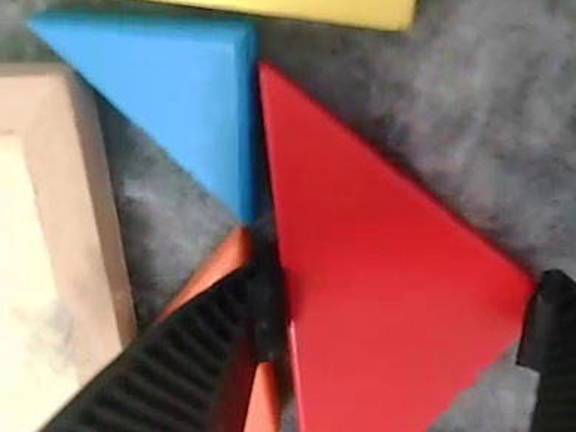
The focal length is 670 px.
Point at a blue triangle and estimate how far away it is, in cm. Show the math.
Pixel: (175, 85)
Endpoints: (138, 125), (235, 19)
Size in the image = √((235 - 138)² + (125 - 19)²) = 144 px
True size ≈ 2.3 cm
Distance = focal length · true size / size in the image = 670 · 2.3 / 144 = 10.7 cm
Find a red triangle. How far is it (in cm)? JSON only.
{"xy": [368, 248], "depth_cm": 10.9}
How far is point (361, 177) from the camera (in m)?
0.103
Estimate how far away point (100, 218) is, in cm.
11.3
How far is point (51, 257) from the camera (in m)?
0.115
